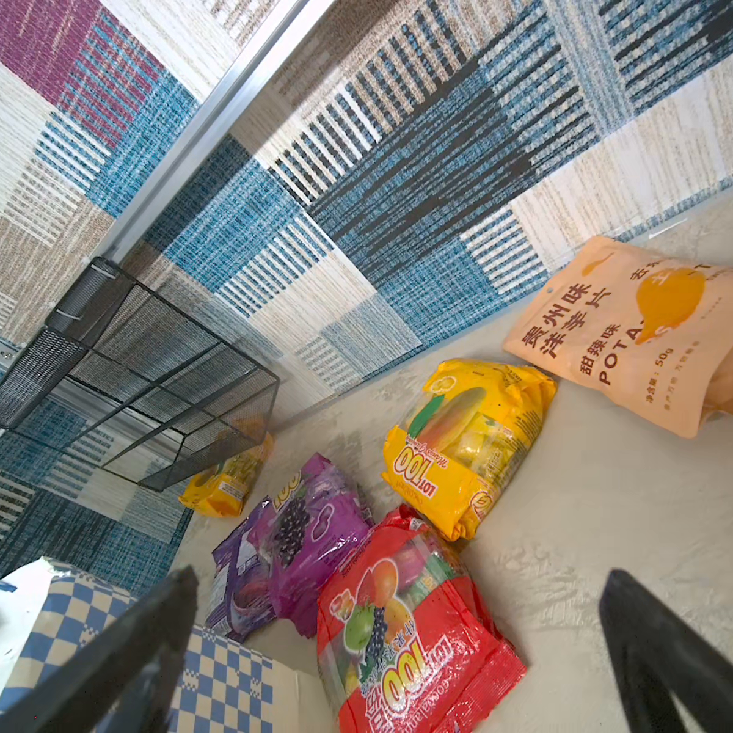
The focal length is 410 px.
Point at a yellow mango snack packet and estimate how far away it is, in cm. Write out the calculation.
Location: (460, 444)
Endpoints: (415, 508), (508, 365)
Span in the image = √((508 − 415)² + (508 − 365)²) = 171 px
Real span ≈ 16.2 cm
Depth = focal length × real span ÷ span in the image = 410 × 16.2 ÷ 171 = 38.8 cm
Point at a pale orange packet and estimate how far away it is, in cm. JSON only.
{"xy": [655, 329], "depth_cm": 33.6}
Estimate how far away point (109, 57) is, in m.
0.42
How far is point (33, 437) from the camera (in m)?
0.76
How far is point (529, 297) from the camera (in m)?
0.55
